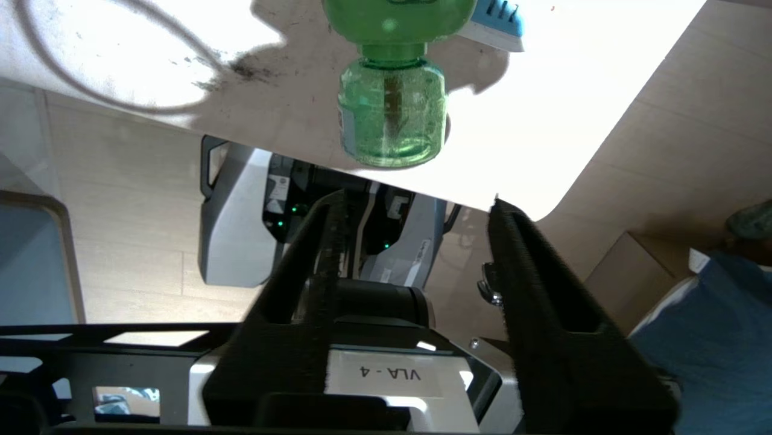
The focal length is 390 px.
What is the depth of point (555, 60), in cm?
24.0
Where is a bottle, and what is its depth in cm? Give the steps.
Pixel: (392, 85)
Endpoints: (390, 56), (394, 167)
Span in pixels = sqrt((394 - 390)^2 + (167 - 56)^2) = 111 px
Physical span ≈ 4.1 cm
Depth = focal length * physical span / span in pixels = 390 * 4.1 / 111 = 14.4 cm
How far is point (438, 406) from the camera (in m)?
0.338
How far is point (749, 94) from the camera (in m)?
1.137
